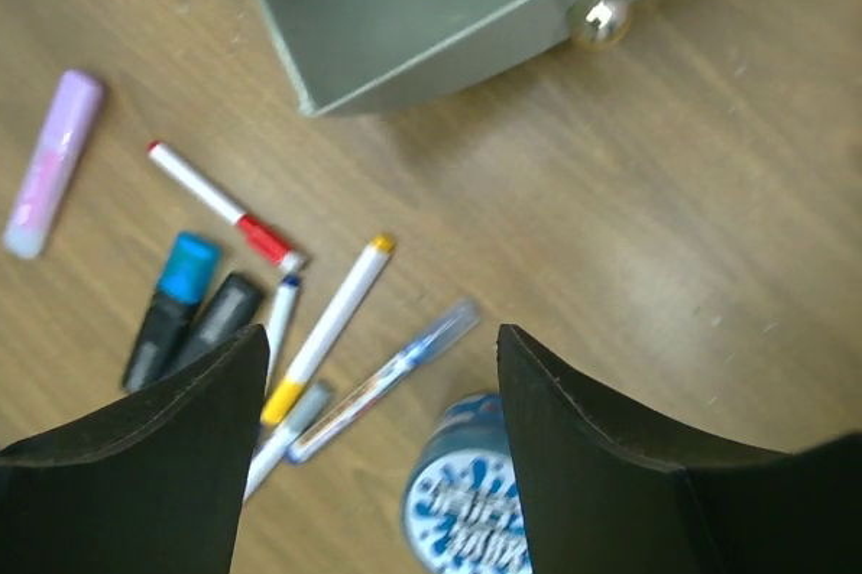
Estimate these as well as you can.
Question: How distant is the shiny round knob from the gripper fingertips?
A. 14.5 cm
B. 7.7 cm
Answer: A

